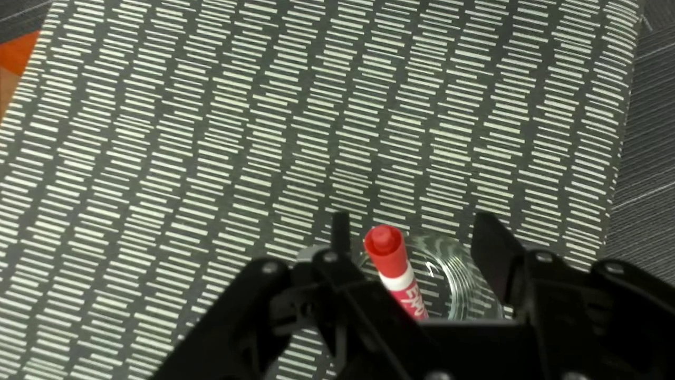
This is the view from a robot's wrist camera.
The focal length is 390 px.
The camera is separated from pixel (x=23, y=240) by 28.7cm.
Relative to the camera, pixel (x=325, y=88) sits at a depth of 29.8cm.
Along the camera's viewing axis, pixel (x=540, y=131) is 28.9cm out.
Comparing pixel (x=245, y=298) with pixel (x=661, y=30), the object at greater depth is pixel (x=661, y=30).
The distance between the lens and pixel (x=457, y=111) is 29.3cm.
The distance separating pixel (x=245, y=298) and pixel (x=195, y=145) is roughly 21.9cm.
